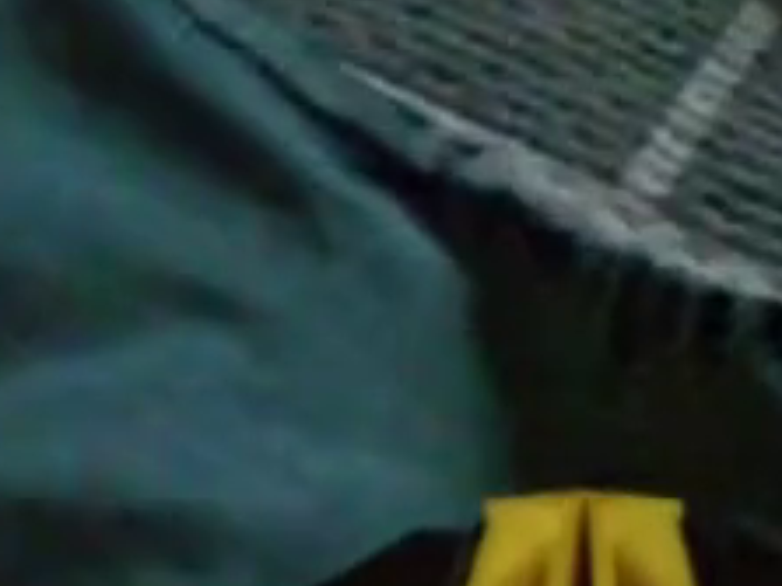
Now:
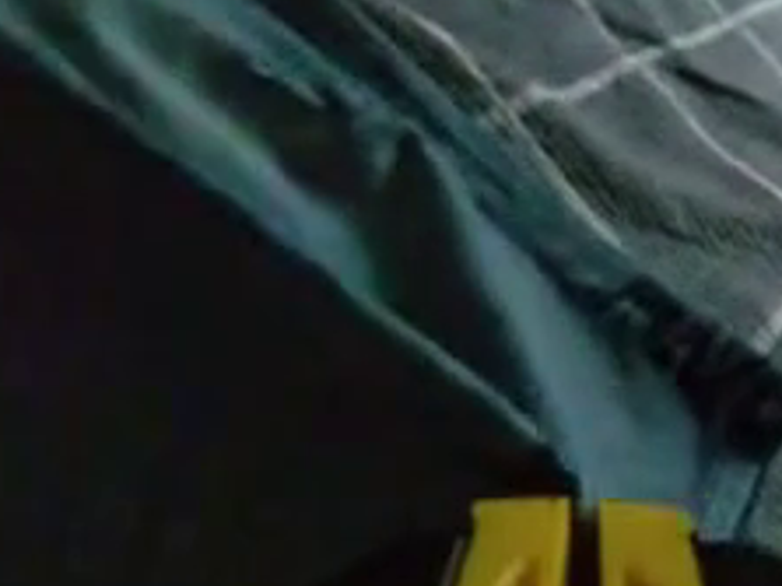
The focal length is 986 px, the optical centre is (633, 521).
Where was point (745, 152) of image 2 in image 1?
out of view
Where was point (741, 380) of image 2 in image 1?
out of view
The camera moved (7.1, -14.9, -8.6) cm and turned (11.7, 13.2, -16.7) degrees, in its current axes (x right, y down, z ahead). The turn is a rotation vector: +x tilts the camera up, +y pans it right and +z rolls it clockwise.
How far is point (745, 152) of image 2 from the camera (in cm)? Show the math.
Match in image 1: out of view, so can't triangulate
Depth by eye ≈ 72.8 cm
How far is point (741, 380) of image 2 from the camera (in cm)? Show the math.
Match in image 1: out of view, so can't triangulate
Depth by eye ≈ 56.0 cm
